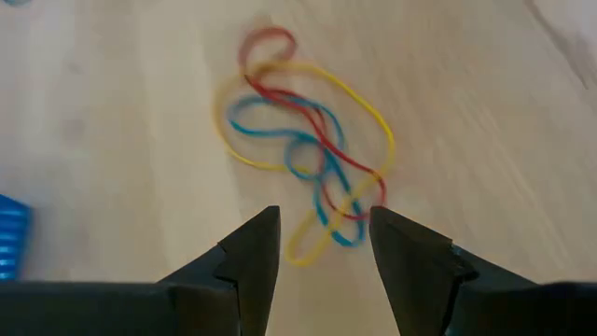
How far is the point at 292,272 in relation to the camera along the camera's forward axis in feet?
0.483

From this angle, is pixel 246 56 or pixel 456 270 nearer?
pixel 456 270

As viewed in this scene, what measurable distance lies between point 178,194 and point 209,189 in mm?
19

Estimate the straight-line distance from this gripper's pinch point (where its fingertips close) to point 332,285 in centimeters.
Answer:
4.8

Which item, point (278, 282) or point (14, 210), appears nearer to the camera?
point (278, 282)

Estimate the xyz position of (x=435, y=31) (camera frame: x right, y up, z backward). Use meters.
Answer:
(0.077, 0.080, -0.171)

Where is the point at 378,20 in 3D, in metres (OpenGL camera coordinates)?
(0.046, 0.090, -0.180)

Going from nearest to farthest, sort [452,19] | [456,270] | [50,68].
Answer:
[456,270]
[452,19]
[50,68]

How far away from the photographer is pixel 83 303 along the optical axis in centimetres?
3.5

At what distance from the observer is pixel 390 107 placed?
16.3 cm

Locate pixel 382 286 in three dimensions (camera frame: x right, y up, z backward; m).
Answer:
(0.038, -0.053, -0.139)

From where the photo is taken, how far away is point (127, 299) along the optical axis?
0.113 feet

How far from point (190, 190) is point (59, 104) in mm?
125

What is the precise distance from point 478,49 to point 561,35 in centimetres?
4.0

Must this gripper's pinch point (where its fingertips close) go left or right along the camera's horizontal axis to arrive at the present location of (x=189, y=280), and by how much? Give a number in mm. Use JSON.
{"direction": "left", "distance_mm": 31}

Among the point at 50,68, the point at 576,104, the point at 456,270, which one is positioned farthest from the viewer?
the point at 50,68

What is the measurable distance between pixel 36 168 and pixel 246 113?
0.144 metres

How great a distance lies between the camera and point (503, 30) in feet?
0.538

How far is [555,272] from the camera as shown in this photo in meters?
0.128

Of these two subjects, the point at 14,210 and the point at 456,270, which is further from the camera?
the point at 14,210

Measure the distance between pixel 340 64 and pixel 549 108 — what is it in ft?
0.355

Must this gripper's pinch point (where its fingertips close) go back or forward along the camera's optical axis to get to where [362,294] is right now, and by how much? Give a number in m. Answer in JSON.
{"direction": "forward", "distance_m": 0.029}

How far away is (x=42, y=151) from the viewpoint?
197 millimetres

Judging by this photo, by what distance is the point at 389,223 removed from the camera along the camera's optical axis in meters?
0.090

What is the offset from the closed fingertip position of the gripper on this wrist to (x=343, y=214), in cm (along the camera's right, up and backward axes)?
(1.1, -0.2, -4.1)

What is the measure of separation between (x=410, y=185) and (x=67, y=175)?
0.205 metres

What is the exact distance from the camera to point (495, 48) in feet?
0.531
